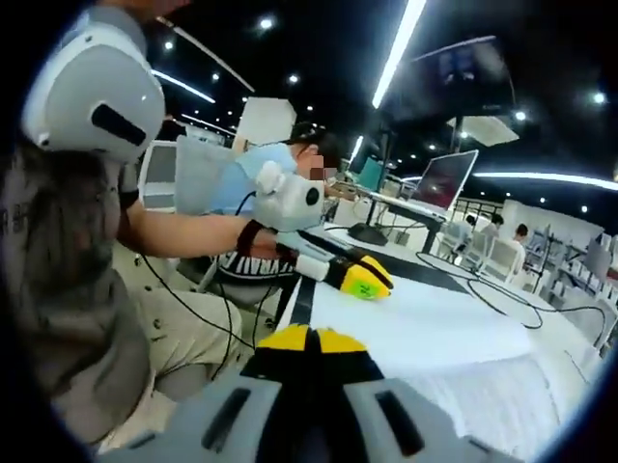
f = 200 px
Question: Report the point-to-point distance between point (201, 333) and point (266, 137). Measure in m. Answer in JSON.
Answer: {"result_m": 4.59}

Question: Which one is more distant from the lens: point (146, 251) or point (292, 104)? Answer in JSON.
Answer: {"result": "point (292, 104)"}

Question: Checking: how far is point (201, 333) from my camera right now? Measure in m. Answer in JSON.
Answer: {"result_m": 0.33}

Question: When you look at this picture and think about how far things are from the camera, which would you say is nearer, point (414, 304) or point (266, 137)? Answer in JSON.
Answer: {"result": "point (414, 304)"}

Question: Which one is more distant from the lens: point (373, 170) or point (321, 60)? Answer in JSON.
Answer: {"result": "point (321, 60)"}

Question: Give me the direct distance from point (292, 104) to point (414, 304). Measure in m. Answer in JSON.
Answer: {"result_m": 5.39}

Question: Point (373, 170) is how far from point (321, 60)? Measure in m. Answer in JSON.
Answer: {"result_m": 2.50}

